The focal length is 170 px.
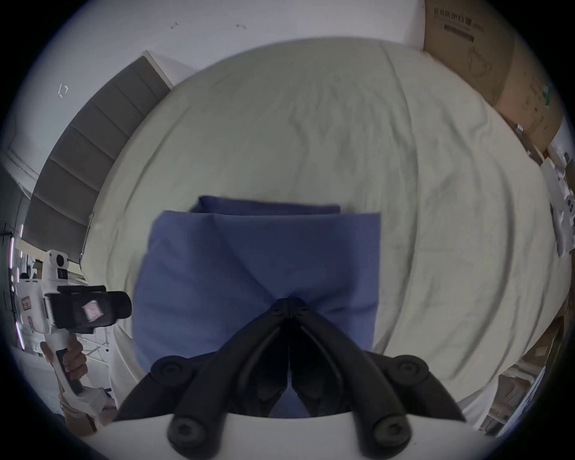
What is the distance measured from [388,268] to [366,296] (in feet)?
0.097

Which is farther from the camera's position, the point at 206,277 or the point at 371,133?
the point at 371,133

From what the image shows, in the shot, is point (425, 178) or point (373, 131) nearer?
point (425, 178)

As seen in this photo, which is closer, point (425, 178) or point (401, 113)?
point (425, 178)

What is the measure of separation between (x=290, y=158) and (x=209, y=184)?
0.341ft

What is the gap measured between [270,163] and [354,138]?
10.3 cm

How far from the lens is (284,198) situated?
6.37 inches

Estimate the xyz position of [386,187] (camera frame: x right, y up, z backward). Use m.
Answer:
(0.094, 0.041, -0.142)

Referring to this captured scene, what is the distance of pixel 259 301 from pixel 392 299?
0.105 metres

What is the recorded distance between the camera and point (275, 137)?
0.195 meters

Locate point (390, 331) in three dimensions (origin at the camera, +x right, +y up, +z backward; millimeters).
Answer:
(81, -80, -102)

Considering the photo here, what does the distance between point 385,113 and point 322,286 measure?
0.781ft

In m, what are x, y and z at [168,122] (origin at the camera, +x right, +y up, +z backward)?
(-0.328, 0.299, -0.330)

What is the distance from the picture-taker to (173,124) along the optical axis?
30.8 centimetres

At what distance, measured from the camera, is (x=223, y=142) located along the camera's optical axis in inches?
8.54

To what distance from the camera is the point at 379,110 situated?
178 millimetres

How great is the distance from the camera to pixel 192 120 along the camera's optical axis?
0.280 meters

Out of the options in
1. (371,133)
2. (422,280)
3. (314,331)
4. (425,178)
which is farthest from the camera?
(371,133)

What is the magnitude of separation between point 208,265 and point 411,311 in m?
0.172

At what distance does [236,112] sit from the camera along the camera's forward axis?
0.242 meters

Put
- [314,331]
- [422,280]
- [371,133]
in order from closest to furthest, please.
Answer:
[314,331] < [422,280] < [371,133]

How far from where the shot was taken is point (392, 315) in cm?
10.6

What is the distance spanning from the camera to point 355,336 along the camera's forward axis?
4.17 inches
